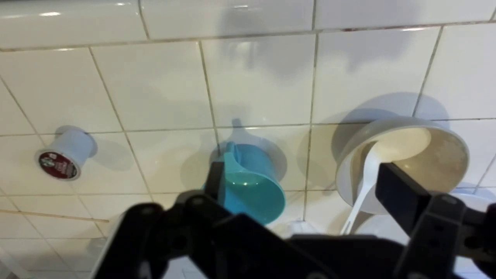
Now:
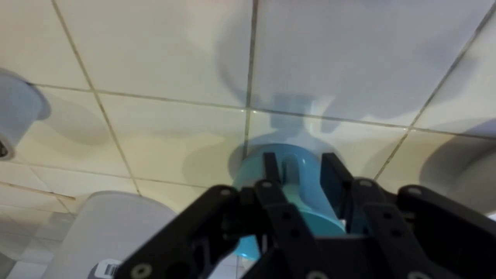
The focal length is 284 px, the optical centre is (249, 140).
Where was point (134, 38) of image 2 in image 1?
[146, 97]
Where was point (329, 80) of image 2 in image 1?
[254, 103]
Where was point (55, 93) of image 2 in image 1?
[101, 137]
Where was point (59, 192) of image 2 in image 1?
[97, 216]
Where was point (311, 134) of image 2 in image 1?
[256, 136]
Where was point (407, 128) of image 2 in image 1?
[309, 125]
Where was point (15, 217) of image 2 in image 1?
[60, 250]
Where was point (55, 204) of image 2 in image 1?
[93, 229]
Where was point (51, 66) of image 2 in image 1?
[100, 120]
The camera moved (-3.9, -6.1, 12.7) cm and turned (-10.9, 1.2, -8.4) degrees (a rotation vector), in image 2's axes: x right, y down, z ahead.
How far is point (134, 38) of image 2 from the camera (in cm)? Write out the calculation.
In image 1: (146, 97)
Lens distortion: small
With the camera's turn undone = (146, 97) rotated by (10.9, -1.2, 8.4) degrees = (145, 23)
Shift in y = 23 - 38 = -15 px
Pixels from centre = 23 - 140 = -117 px
Depth = (focal length * move down - pixels from centre * move ahead) / shift = (284 * (-6.1) - (-117) * 12.7) / (-15) = (-1732.4 - (-1485.9)) / (-15) = -246.5 / (-15) = 16.4 cm
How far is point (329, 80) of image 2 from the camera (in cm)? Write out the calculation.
In image 1: (254, 103)
Lens distortion: small
With the camera's turn undone = (254, 103) rotated by (10.9, -1.2, 8.4) degrees = (258, 47)
Shift in x = 258 - 329 = -71 px
Pixels from centre = 258 - 249 = 9 px
Depth = (focal length * move right - pixels from centre * move ahead) / shift = (284 * (-3.9) - 9 * 12.7) / (-71) = (-1107.6 - 114.3) / (-71) = -1221.9 / (-71) = 17.2 cm
